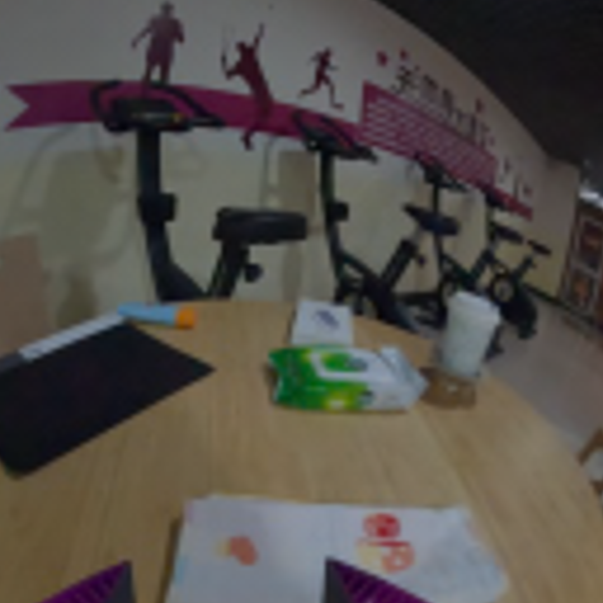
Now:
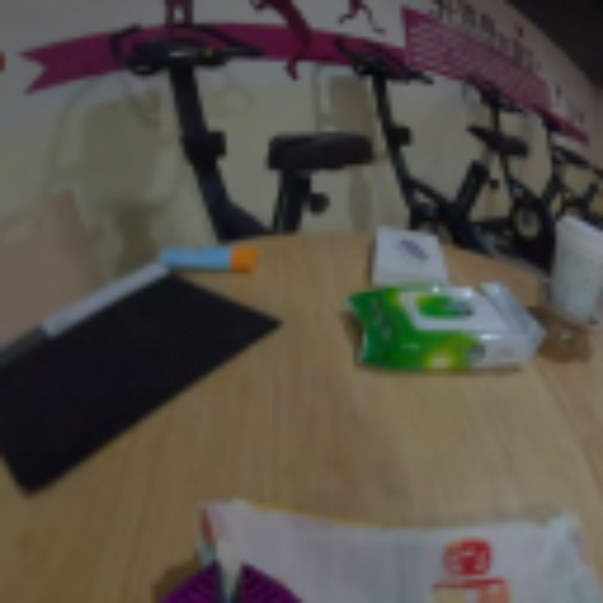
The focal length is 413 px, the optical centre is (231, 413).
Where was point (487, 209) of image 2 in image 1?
[414, 283]
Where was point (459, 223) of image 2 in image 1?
[383, 296]
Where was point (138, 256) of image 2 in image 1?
[81, 306]
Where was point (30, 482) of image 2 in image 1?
[17, 468]
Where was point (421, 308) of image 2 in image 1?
[325, 363]
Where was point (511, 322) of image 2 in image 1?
[399, 376]
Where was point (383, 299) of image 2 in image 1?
[297, 355]
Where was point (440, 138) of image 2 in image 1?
[377, 215]
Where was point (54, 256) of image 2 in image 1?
[11, 295]
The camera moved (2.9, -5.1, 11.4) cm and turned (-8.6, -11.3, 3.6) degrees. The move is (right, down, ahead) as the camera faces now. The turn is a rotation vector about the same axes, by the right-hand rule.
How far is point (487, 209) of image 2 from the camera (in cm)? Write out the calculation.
In image 1: (414, 283)
Lens distortion: too large to triangulate
Depth by eye ≈ 267.8 cm
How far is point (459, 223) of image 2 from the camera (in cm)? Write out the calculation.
In image 1: (383, 296)
Lens distortion: too large to triangulate
Depth by eye ≈ 160.4 cm
